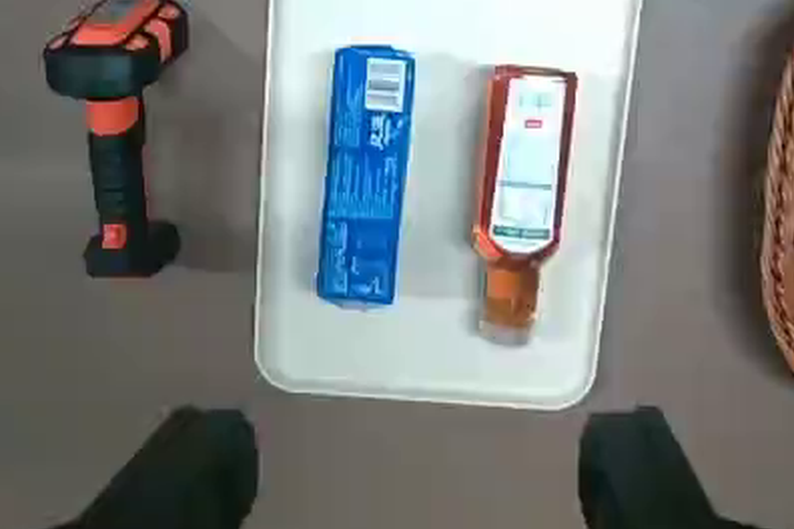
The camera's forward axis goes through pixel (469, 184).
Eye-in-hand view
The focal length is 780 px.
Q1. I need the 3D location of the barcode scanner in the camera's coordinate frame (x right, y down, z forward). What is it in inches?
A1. [-8.6, -3.2, 18.7]

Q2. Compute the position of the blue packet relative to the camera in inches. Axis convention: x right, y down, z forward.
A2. [-2.5, -2.3, 20.3]

